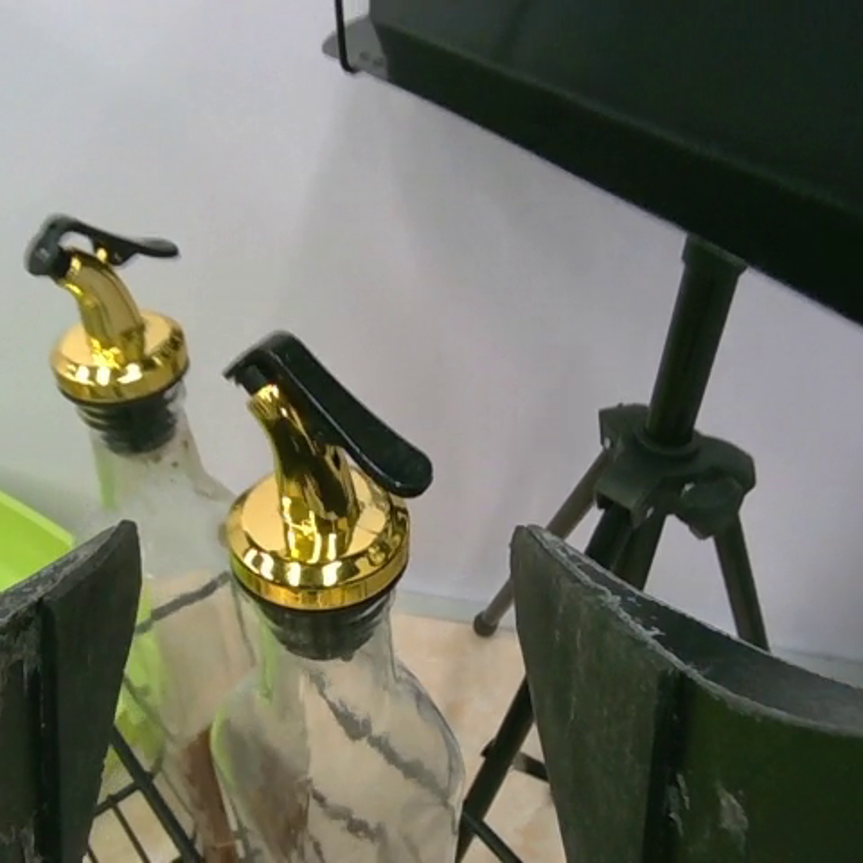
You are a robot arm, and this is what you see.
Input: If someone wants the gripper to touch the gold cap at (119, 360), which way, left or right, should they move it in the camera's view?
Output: left
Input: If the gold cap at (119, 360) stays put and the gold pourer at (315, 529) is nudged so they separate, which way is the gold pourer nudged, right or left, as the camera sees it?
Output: right
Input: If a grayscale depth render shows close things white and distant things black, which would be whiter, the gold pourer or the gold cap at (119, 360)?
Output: the gold pourer
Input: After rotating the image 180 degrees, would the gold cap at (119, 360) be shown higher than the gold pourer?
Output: no
